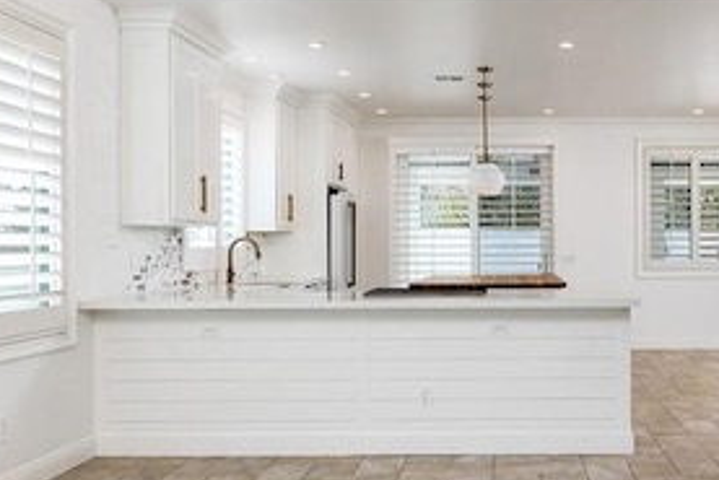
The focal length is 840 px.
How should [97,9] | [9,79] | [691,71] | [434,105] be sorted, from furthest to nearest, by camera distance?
[434,105] → [691,71] → [97,9] → [9,79]

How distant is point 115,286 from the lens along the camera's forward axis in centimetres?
527

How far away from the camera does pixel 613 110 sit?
8751 millimetres

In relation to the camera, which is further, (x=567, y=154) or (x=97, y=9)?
(x=567, y=154)

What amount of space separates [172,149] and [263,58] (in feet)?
5.02

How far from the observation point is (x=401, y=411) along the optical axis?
16.2ft

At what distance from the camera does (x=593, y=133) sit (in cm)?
944

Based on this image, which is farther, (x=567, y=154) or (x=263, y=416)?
(x=567, y=154)

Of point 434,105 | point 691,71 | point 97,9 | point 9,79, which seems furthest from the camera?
point 434,105

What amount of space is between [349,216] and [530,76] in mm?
2830

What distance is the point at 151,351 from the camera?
5.16 meters

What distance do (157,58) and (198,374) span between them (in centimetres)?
189

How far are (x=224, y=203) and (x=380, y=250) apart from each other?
3.27m

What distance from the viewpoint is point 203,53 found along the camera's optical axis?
19.2 feet

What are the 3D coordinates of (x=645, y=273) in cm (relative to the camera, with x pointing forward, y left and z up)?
(930, -329, -39)

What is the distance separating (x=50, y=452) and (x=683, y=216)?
283 inches

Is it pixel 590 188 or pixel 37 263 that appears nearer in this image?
pixel 37 263

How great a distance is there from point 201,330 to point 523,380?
1886 mm

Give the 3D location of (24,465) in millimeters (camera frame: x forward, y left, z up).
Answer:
(4484, 1586, -1104)

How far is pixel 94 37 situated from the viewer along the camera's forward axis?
5.10 m

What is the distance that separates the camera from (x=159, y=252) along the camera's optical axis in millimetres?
5727

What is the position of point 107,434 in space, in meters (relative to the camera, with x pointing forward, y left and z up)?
(5.19, 1.40, -1.12)

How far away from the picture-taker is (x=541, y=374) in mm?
4780
